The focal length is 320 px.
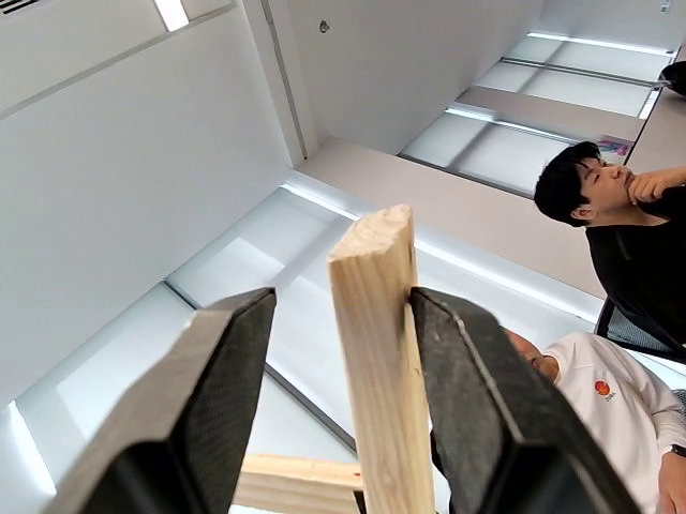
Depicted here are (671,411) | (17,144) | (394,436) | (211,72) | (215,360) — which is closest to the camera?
(215,360)

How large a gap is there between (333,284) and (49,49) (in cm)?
144.0

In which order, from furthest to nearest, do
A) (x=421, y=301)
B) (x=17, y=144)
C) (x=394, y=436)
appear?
(x=17, y=144) → (x=394, y=436) → (x=421, y=301)

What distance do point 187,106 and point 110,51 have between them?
0.314 meters

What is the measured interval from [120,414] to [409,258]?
0.087 metres

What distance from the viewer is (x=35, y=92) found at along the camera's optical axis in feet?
3.295

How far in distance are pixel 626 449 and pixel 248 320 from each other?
1023 mm

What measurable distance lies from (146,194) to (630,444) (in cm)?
183.8

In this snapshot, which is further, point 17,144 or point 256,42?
point 256,42

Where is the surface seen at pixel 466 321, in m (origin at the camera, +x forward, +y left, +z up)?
(0.069, -0.026, -0.010)

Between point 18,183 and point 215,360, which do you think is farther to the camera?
point 18,183

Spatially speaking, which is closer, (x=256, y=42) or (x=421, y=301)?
(x=421, y=301)

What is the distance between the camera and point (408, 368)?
0.106 metres

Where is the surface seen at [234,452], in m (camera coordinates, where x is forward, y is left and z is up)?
(0.071, 0.024, -0.039)

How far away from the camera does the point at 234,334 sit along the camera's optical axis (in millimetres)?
70

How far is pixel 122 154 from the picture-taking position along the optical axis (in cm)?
128.4

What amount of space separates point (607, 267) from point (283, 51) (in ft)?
5.383

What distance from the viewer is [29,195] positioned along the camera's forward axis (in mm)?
1130

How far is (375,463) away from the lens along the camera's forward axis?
0.117 metres

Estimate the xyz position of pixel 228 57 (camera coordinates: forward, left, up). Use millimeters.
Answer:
(1406, 491, 946)

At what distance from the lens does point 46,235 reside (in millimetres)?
1231

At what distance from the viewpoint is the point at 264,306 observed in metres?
0.085

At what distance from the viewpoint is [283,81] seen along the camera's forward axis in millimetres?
1658
